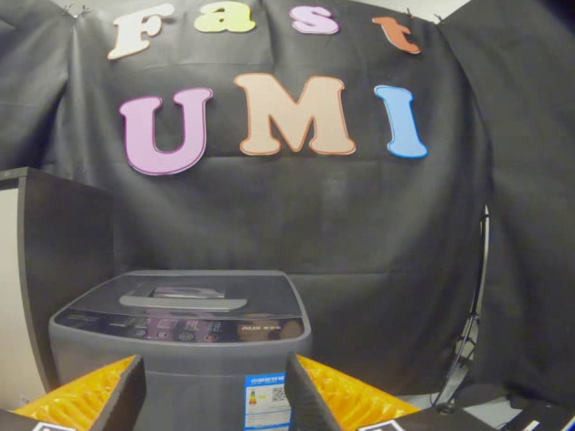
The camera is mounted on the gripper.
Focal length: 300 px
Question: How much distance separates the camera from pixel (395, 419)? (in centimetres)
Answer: Approximately 7.1 centimetres.

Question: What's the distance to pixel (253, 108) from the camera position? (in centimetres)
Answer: Looks like 80.2 centimetres.

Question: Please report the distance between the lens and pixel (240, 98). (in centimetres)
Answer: That's 80.5 centimetres.

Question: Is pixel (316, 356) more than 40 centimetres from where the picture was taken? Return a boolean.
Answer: true

